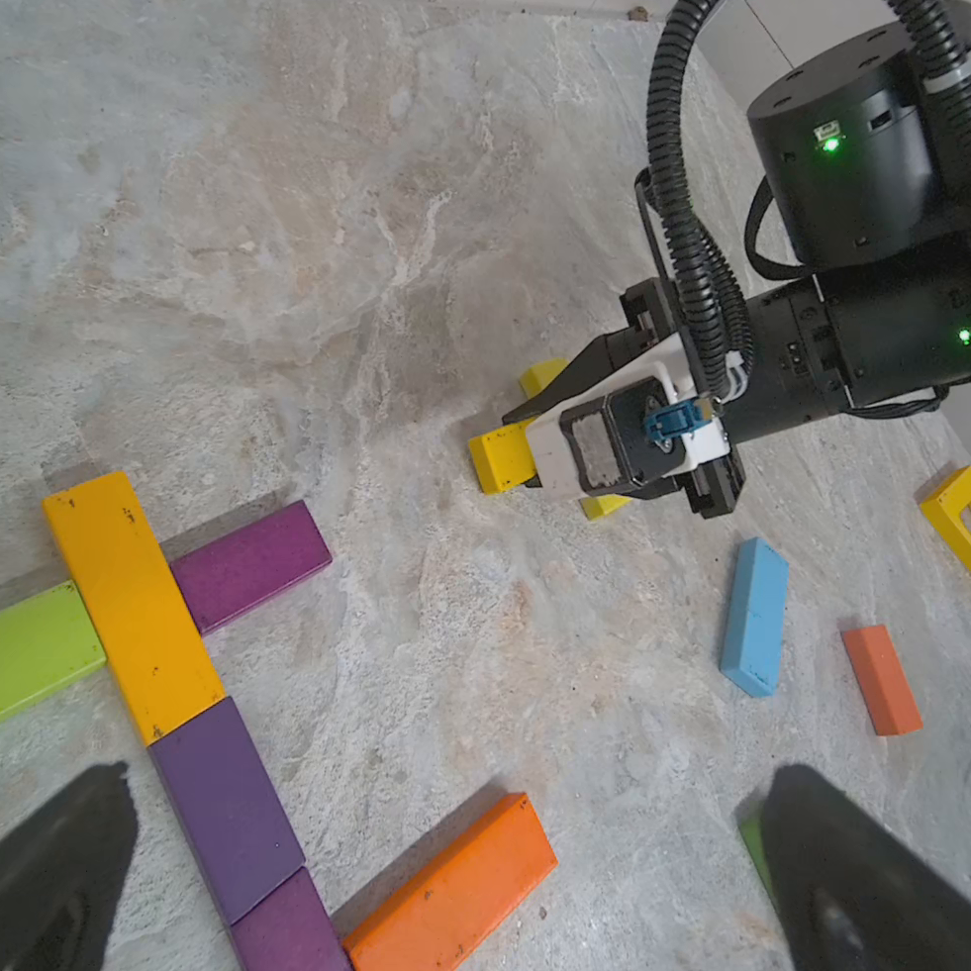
What's the spacing between the jaw tips and the purple crossbar block near (x=258, y=560)?
(A) 182mm
(B) 263mm
A
